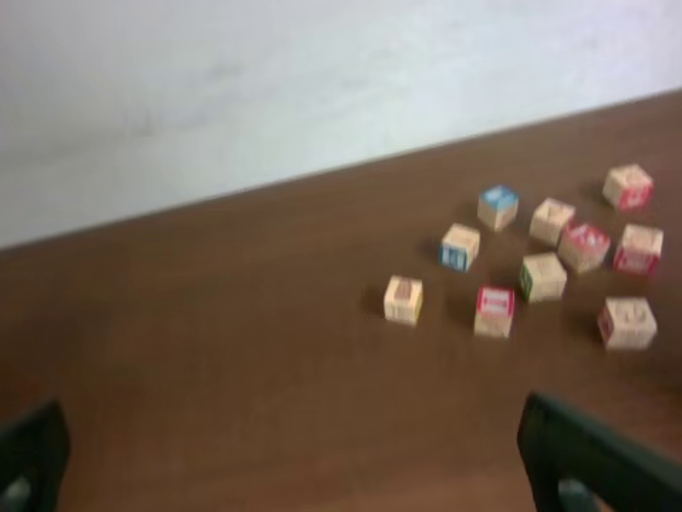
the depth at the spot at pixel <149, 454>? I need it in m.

0.394 m.

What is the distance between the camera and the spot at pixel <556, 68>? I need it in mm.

616 mm.

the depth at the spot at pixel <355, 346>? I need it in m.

0.449 m.

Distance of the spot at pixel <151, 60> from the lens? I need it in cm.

49.8 cm.

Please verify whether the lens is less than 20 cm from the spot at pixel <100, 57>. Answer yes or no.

No.

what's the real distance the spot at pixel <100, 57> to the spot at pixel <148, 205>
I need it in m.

0.209 m.

